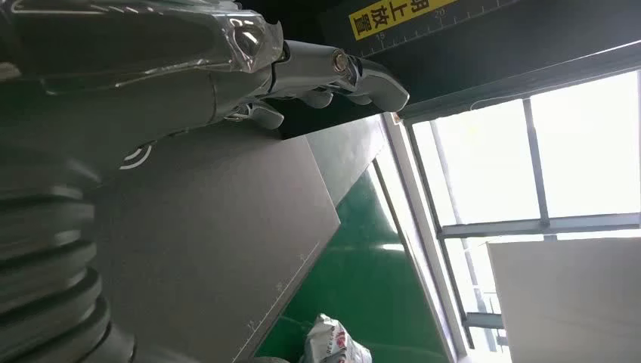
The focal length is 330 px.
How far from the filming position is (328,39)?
0.237 meters

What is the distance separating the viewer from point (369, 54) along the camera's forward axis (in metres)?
0.229

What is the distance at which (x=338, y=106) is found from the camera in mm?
261
